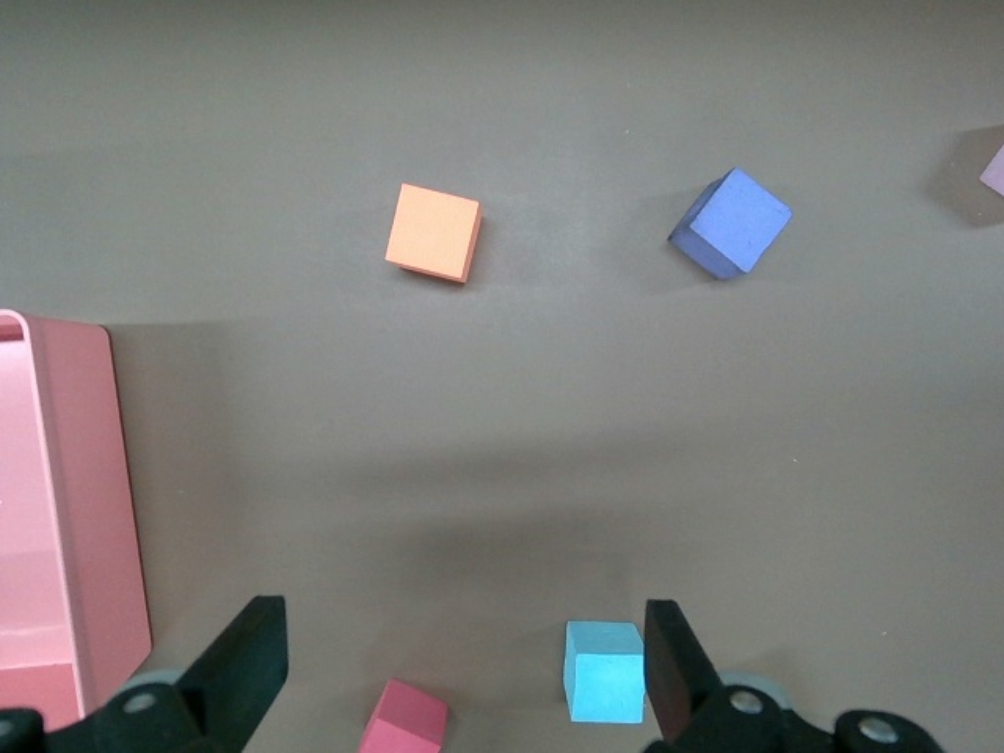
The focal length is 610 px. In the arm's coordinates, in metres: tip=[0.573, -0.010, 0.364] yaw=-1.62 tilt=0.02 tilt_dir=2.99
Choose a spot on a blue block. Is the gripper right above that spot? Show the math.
Blue block: pixel (738, 218)
Spot straight below the gripper: (496, 409)
Error right in the picture ≈ 0.187 m
Error up in the picture ≈ 0.149 m
Picture right, in the arm's axes = (cos(yaw), sin(yaw)) = (cos(-1.62), sin(-1.62)) = (-0.049, -0.999)
Picture up, in the arm's axes = (-sin(yaw), cos(yaw)) = (0.999, -0.049)
Move = error right × picture right + error up × picture up = 0.187 × (-0.049, -0.999) + 0.149 × (0.999, -0.049) = (0.140, -0.194) m
New position = tip + move = (0.573, -0.010) + (0.140, -0.194) = (0.713, -0.204) m
Distance to move = √(0.140² + (-0.194)²) = 0.239 m
Lined up (within 0.02 m)? 0.239 ≥ 0.02, so no
